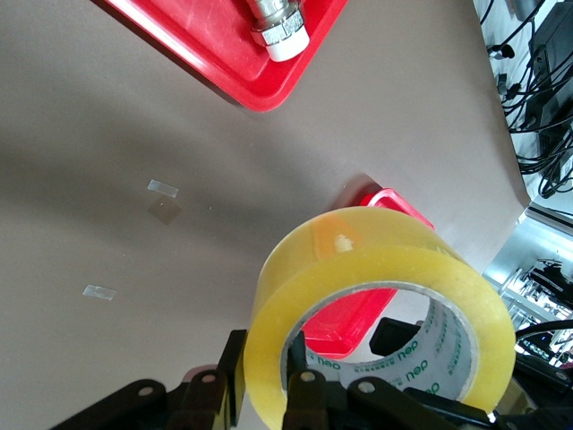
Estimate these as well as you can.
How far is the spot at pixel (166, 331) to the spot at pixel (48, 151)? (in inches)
10.4 inches
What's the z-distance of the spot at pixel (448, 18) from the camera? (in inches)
18.8 inches
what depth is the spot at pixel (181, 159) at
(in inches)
13.8 inches
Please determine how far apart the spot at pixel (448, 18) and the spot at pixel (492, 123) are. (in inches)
11.6 inches
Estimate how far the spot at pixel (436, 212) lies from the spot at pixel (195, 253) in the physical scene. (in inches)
20.7 inches
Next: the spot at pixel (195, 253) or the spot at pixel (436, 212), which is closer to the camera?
The spot at pixel (195, 253)
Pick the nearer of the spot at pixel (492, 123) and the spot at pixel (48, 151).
The spot at pixel (48, 151)
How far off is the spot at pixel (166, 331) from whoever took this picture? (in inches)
17.6 inches
